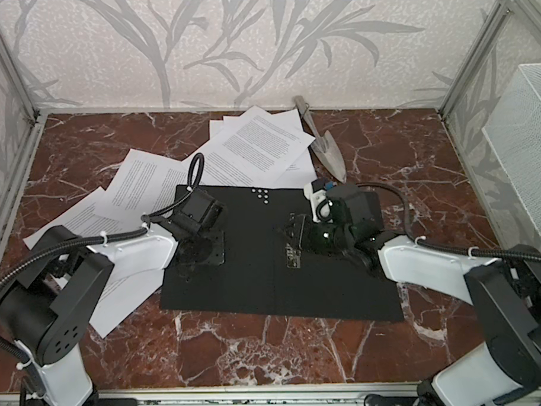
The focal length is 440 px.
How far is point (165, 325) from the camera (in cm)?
86.4
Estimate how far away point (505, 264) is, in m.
0.516
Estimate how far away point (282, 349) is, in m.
0.838
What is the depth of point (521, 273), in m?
0.520
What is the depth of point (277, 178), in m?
1.092
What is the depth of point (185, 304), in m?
0.891
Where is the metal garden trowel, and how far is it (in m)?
(323, 143), 1.161 m
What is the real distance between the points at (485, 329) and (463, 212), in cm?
61.1
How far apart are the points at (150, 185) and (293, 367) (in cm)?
51.8
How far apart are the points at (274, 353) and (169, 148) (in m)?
0.561
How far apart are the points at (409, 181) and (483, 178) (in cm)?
21.3
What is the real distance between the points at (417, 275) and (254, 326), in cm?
36.9
